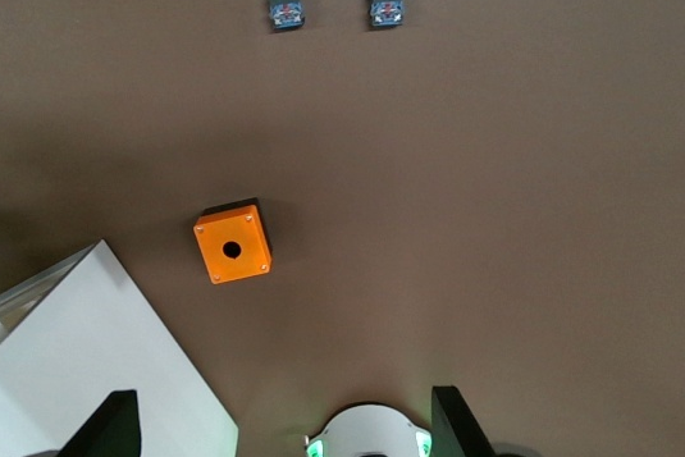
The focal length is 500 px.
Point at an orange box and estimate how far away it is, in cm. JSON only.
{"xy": [234, 246], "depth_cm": 59.8}
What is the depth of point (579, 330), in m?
0.70
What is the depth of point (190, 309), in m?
0.69
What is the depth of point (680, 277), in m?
0.67
